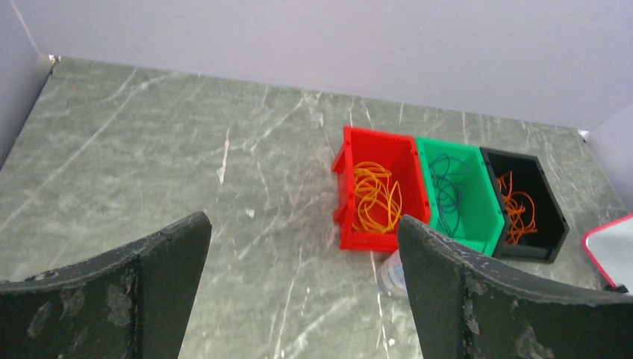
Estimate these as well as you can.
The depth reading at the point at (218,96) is 0.567 m.
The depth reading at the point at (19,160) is 0.429 m.
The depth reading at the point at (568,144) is 0.748 m.
